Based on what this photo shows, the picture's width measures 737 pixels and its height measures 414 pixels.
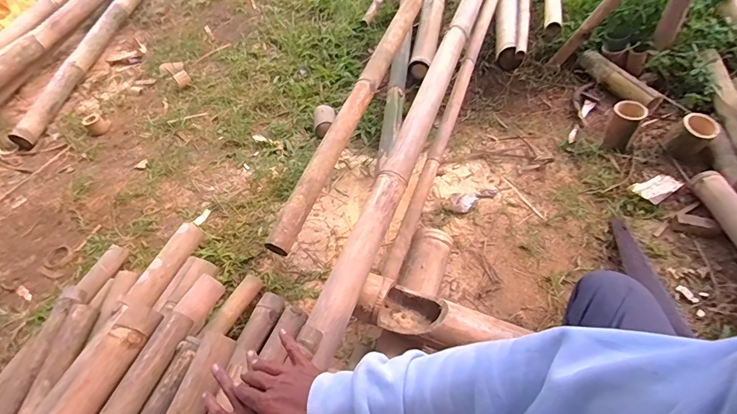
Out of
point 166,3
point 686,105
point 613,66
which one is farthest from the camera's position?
point 166,3

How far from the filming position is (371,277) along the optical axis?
740 millimetres

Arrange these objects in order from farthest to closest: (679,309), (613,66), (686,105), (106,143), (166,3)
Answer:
(166,3) → (106,143) → (613,66) → (686,105) → (679,309)

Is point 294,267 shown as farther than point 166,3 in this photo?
No

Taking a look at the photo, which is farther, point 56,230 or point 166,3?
point 166,3

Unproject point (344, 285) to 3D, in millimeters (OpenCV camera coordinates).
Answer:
(-40, 132, 657)

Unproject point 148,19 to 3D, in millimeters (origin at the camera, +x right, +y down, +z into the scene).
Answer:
(-985, -840, 1765)

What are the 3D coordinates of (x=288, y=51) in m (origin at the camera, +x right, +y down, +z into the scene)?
(-0.310, -0.602, 1.525)

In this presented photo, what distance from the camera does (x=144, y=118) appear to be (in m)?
1.41

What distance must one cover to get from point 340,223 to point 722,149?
0.93 m

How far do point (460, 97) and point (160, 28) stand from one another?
144.1 cm

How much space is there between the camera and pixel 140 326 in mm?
664

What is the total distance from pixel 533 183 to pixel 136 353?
95.7cm

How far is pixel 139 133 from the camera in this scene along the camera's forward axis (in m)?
1.35

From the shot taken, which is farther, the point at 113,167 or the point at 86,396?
the point at 113,167

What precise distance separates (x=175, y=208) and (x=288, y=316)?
51.2 centimetres

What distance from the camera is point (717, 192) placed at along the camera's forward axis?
34.63 inches

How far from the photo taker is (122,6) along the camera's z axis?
66.92 inches

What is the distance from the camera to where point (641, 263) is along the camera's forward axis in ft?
2.83

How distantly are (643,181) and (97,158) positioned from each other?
1.61m

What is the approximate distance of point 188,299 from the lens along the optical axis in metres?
0.74

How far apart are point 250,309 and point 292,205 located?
0.27 meters

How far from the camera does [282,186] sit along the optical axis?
1.11 metres
